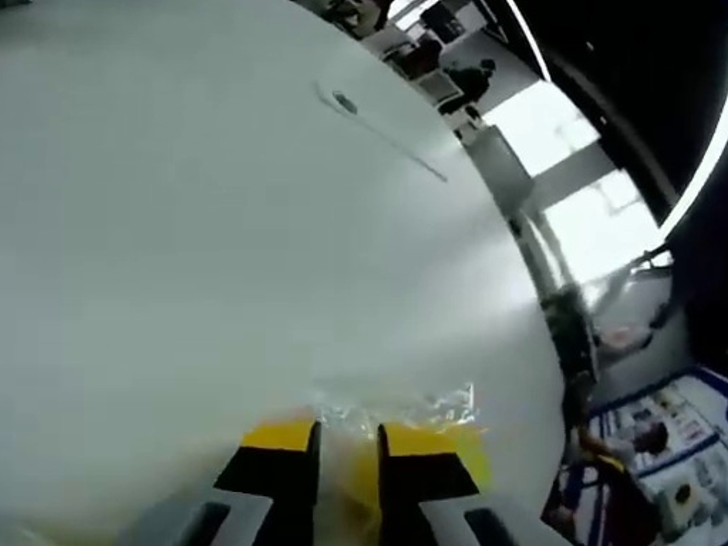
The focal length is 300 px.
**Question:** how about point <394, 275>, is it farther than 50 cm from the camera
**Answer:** no

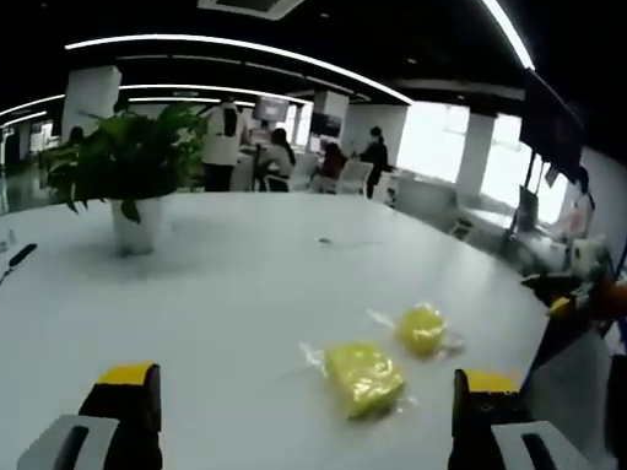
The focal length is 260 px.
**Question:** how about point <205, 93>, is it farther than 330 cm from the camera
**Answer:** yes

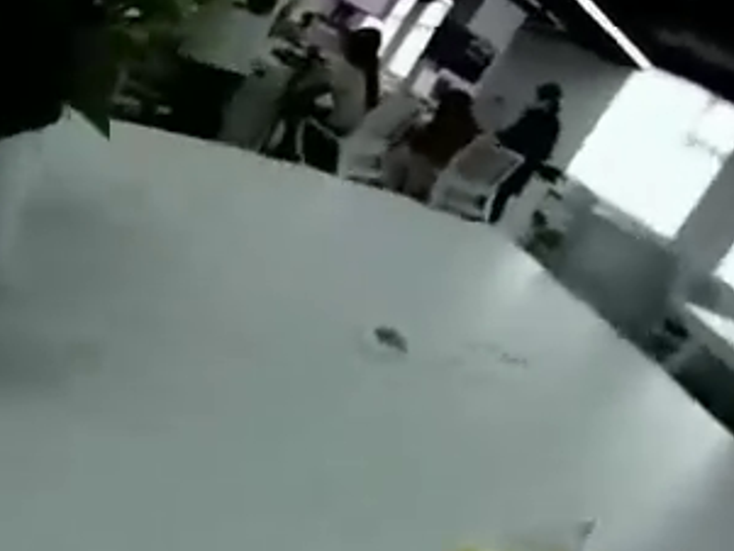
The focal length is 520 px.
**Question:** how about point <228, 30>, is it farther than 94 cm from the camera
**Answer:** yes

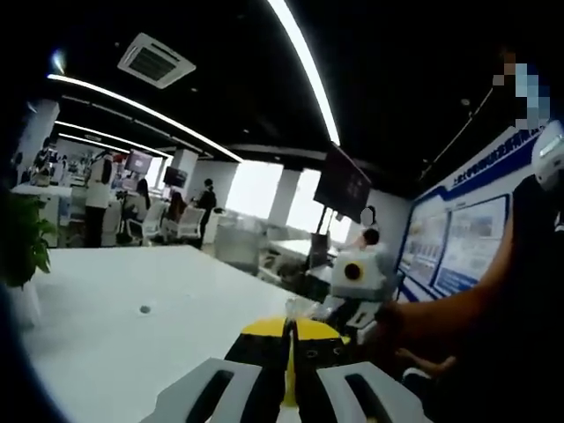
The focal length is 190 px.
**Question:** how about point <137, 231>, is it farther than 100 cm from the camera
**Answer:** yes

